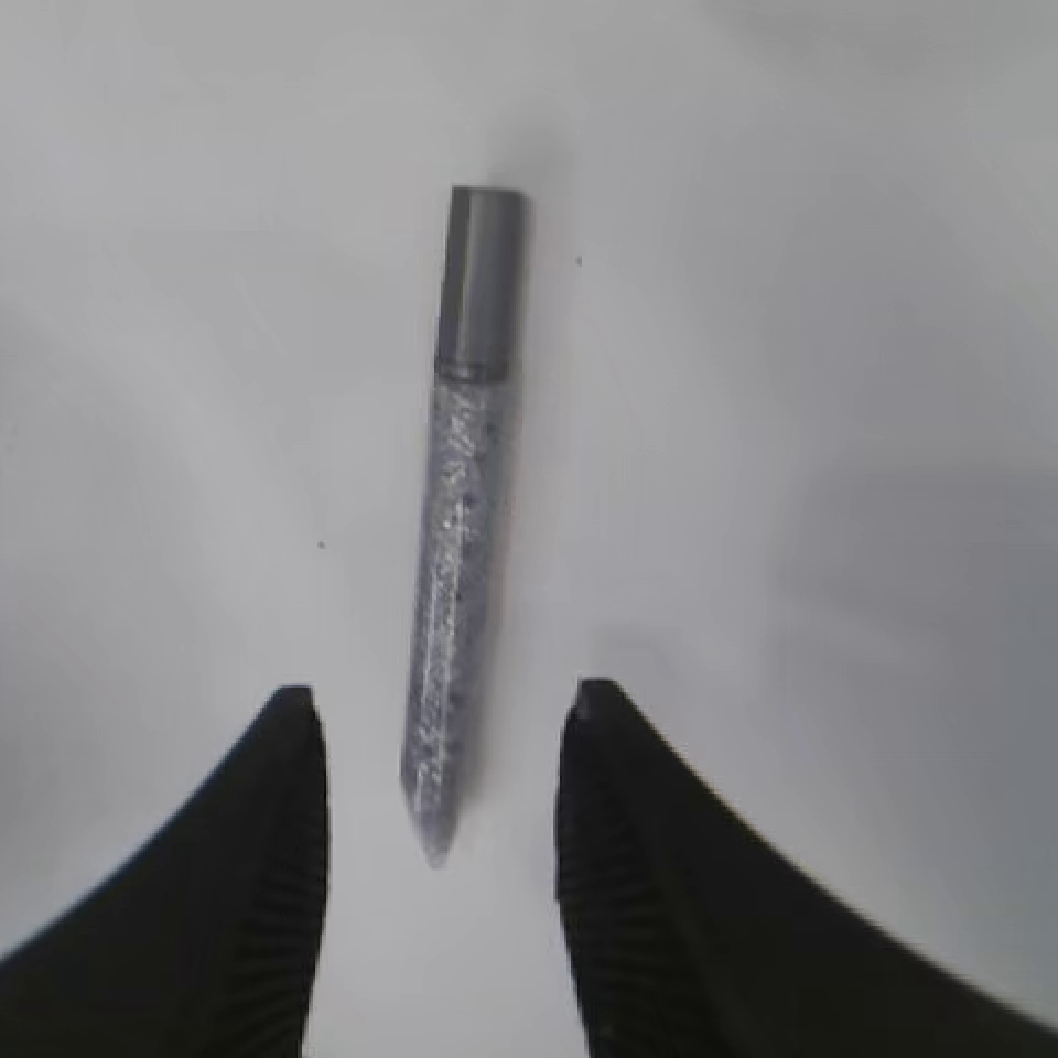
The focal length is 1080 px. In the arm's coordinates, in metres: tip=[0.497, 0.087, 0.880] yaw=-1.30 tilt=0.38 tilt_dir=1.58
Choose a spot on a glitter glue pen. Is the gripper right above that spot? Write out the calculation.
Glitter glue pen: pixel (459, 530)
Going straight down, the gripper lands at: (599, 476)
Error right in the image ≈ -0.023 m
Error up in the image ≈ -0.009 m
Image right, in the arm's axes = (cos(yaw), sin(yaw)) = (cos(-1.30), sin(-1.30)) = (0.267, -0.964)
Image up, in the arm's axes = (-sin(yaw), cos(yaw)) = (0.964, 0.267)
Move = error right * image right + error up * image up = -0.023 * (0.267, -0.964) + (-0.009) * (0.964, 0.267) = (-0.015, 0.020) m
New position = tip + move = (0.497, 0.087) + (-0.015, 0.020) = (0.482, 0.107) m
Distance to move = sqrt((-0.015)^2 + 0.020^2) = 0.025 m
Lined up (within 0.02 m)? 0.025 >= 0.02, so no
